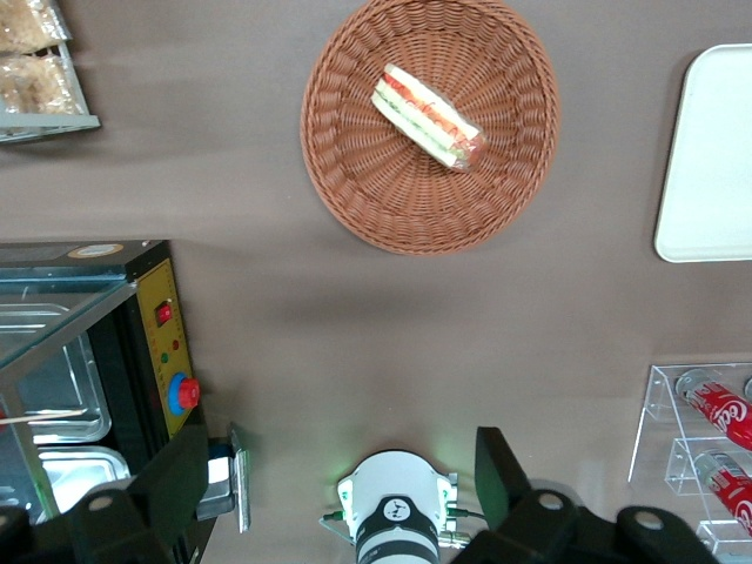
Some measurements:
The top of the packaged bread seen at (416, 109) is 5.1 inches above the table.
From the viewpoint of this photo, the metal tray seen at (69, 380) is 21.8 inches away.
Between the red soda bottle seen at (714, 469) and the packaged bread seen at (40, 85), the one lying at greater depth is the red soda bottle.
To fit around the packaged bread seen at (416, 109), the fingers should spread 2.1 inches.
